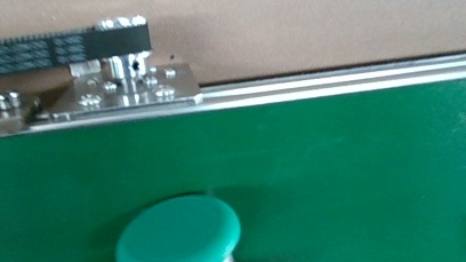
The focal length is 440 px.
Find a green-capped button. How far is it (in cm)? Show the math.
Position in the image: (175, 244)
Edge pixels: (119, 241), (236, 241)
Span in the image = 236 - 119 = 117 px
Real span ≈ 3.9 cm
Distance from the camera = focal length × real span / span in the image = 440 × 3.9 / 117 = 14.7 cm
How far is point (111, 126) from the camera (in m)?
0.14
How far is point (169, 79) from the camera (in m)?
0.17
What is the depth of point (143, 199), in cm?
14.9
